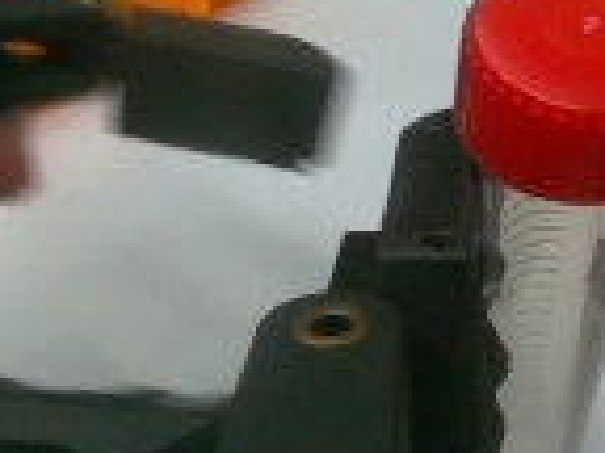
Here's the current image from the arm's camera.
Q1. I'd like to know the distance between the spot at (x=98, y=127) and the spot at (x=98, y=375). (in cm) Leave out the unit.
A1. 12.4

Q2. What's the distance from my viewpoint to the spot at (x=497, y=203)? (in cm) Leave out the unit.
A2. 7.8

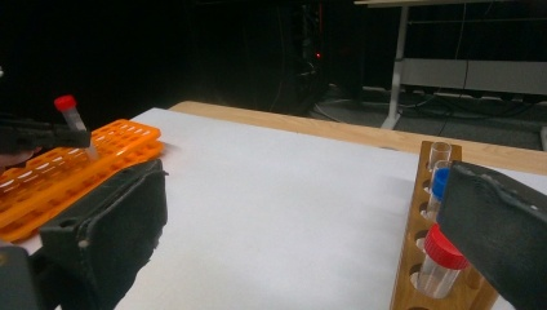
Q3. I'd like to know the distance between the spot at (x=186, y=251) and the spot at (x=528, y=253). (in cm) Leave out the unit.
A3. 30.5

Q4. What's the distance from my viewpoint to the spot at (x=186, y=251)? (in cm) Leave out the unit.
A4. 31.1

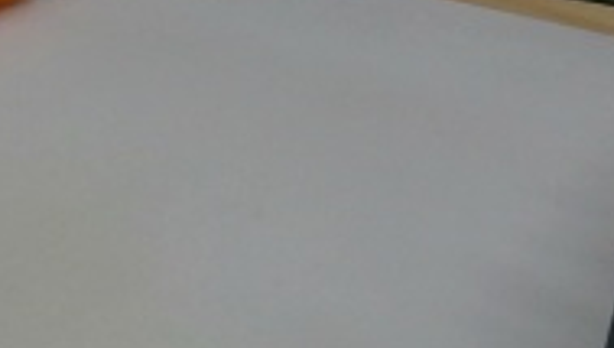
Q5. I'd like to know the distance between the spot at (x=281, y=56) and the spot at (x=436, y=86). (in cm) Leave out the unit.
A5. 8.3

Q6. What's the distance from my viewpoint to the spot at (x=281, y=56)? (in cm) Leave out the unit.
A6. 39.1

